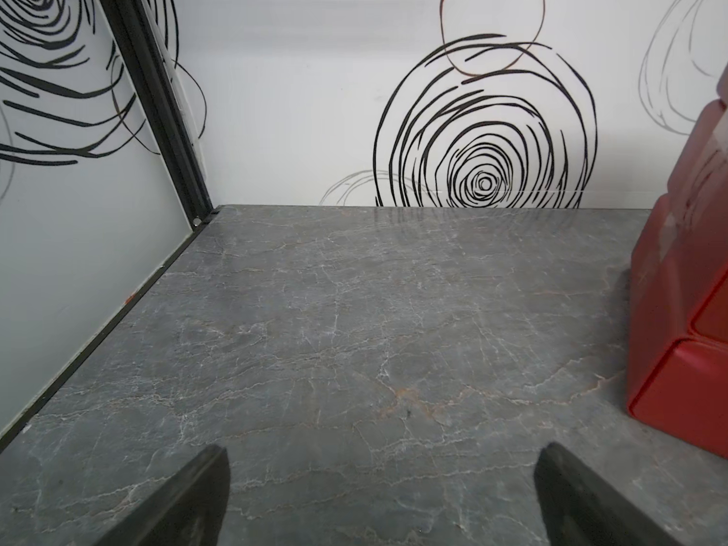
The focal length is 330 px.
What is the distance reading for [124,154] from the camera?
407mm

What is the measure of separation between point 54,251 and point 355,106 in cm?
36.2

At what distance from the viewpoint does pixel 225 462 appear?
9.7 centimetres

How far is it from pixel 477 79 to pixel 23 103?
0.47 meters

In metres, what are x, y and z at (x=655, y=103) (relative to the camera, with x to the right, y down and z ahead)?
(0.383, -0.208, 0.407)

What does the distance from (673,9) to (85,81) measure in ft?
2.16

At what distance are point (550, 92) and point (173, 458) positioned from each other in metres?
0.53

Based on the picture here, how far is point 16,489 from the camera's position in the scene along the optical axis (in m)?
0.21

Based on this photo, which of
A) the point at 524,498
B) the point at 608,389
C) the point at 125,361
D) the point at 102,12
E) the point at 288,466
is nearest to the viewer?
the point at 524,498

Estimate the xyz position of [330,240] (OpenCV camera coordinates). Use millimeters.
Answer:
(-39, -37, 403)

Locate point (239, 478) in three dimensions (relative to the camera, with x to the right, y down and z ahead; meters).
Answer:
(-0.075, 0.117, 0.203)

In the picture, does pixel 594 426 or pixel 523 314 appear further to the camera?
pixel 523 314

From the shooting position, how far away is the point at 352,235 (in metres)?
0.41

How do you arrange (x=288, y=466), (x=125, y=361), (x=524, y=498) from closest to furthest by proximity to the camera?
(x=524, y=498), (x=288, y=466), (x=125, y=361)

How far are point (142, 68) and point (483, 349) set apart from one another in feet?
1.61

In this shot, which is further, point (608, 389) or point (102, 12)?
point (102, 12)

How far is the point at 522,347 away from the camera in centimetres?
26.3

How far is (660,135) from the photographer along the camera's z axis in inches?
16.73

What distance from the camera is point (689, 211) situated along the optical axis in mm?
209

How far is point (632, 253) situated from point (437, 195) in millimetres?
254

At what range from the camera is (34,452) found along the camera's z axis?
0.737ft

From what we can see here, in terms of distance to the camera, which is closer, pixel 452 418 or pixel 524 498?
pixel 524 498

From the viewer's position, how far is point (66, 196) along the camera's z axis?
34.1 centimetres
